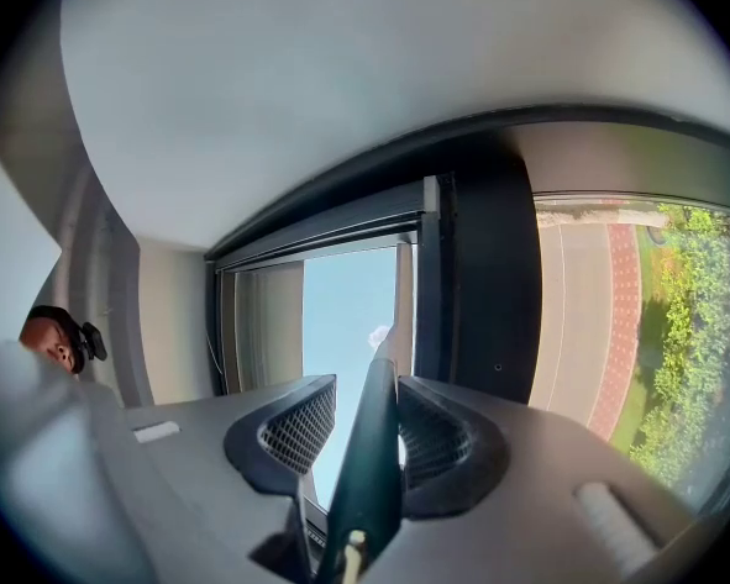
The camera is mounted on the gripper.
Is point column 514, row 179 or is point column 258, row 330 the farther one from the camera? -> point column 258, row 330
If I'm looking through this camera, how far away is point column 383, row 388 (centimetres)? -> about 10.4 cm
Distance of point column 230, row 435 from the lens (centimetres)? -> about 4.5 cm
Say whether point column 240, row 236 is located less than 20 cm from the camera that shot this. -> no
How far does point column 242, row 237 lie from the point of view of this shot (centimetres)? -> about 32.9 cm
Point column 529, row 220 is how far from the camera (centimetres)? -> about 10.6 cm
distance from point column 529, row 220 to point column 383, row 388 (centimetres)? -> about 15.7 cm
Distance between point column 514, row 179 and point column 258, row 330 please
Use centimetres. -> about 82.4 cm
